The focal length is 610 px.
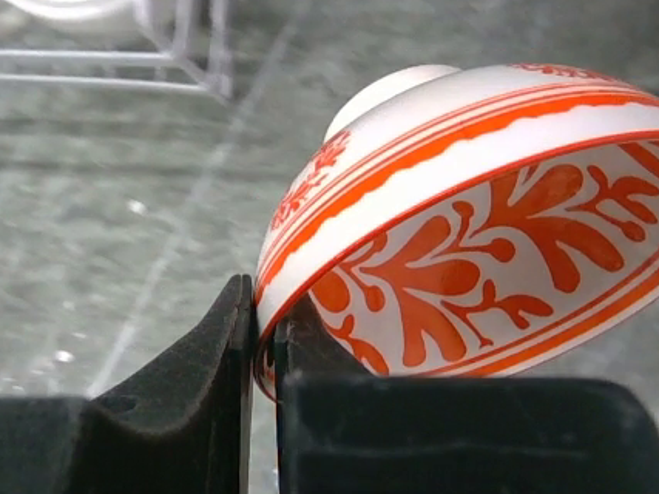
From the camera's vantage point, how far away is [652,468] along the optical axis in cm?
3.3

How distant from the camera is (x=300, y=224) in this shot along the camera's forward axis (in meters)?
0.114

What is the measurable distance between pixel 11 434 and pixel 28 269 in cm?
34.2

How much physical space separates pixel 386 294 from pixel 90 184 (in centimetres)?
22.2

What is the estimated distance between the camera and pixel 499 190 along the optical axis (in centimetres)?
16.9

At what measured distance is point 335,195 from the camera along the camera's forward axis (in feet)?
0.359

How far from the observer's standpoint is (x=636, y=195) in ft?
0.522

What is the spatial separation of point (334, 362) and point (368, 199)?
0.028 m

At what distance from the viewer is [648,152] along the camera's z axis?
147 millimetres

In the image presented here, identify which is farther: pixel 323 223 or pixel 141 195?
pixel 141 195

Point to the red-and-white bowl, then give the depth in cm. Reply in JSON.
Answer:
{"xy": [500, 224], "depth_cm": 17.8}

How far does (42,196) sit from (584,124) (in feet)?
1.024

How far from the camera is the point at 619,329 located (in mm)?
328

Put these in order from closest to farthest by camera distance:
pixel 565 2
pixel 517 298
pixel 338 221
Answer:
pixel 338 221, pixel 517 298, pixel 565 2

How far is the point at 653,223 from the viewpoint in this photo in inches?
6.35

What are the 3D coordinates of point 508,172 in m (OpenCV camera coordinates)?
(0.029, -0.012, 0.099)

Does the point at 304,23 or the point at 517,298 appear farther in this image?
the point at 304,23

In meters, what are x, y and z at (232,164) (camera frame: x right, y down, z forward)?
(-0.054, -0.046, 0.333)
